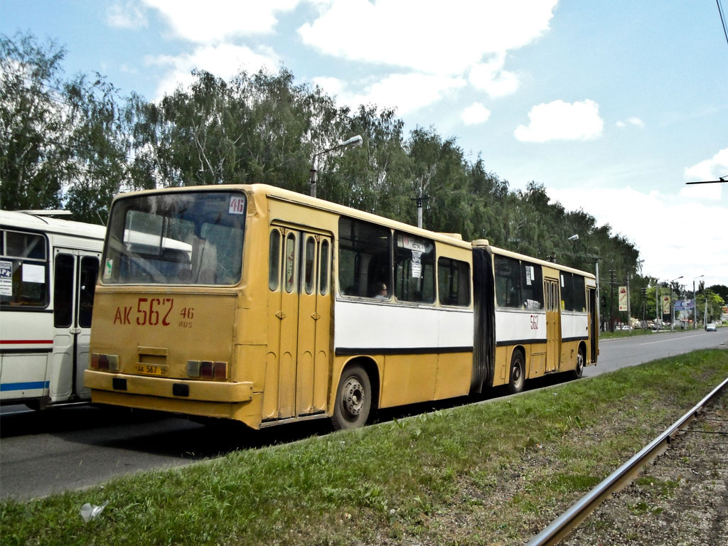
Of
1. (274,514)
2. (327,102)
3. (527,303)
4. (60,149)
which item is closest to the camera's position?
(274,514)

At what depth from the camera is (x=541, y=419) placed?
10.7 m

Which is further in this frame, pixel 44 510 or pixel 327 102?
pixel 327 102

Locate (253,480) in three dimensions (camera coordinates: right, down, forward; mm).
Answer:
(-896, 1679, 5938)

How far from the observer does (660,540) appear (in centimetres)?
549

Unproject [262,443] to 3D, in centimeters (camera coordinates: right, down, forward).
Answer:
(-124, 210, 898)

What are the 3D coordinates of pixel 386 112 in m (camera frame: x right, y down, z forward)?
(1.61, -11.53, 52.69)

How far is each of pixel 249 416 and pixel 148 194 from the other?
9.73 feet

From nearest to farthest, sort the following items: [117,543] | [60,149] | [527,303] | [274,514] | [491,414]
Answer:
1. [117,543]
2. [274,514]
3. [491,414]
4. [527,303]
5. [60,149]

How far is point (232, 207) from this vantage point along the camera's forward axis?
318 inches

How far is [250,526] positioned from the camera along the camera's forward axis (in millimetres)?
4980

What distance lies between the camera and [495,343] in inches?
564

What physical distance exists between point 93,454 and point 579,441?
6039 millimetres

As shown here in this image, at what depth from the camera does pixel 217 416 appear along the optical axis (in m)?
7.49

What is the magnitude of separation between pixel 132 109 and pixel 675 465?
40.7m

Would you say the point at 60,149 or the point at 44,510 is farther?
the point at 60,149

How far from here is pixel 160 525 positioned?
4676 millimetres

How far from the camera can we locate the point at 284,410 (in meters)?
8.12

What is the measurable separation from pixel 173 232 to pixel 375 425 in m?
3.43

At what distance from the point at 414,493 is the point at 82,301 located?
5.30 metres

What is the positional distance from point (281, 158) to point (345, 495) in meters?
38.4

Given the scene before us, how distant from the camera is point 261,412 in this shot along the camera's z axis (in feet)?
25.4
